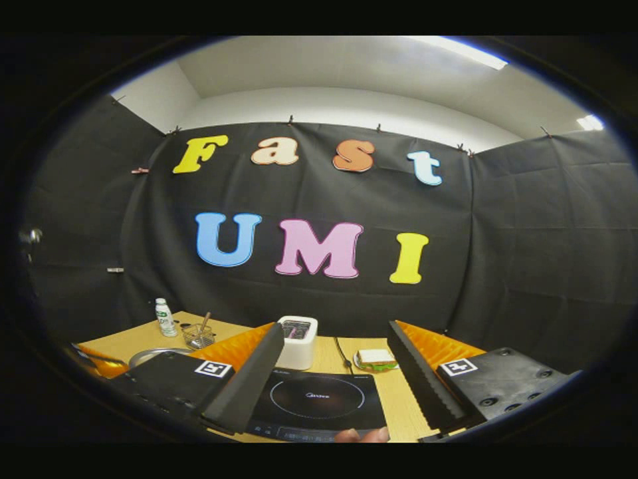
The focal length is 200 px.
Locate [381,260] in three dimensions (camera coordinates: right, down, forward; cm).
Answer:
(26.5, 10.0, 83.3)

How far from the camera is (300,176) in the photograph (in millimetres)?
858

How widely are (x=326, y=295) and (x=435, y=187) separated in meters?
0.795

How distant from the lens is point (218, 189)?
2.946 feet

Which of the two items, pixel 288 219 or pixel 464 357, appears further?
pixel 288 219

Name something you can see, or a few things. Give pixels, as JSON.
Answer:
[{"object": "cooktop", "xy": [317, 402]}]

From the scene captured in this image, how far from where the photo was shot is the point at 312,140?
2.887ft

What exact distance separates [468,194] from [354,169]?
0.651m

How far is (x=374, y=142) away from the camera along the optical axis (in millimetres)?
873

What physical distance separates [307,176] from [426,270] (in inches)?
28.59

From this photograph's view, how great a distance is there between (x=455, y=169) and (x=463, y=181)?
3.31 inches

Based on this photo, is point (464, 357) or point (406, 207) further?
point (406, 207)

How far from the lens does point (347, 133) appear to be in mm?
876

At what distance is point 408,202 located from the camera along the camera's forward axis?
84.9cm

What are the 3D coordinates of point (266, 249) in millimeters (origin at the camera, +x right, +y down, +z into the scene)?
(-230, 48, 854)

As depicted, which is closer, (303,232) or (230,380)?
(230,380)

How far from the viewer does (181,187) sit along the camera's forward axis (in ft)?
2.693

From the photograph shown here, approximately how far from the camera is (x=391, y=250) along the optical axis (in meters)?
0.835
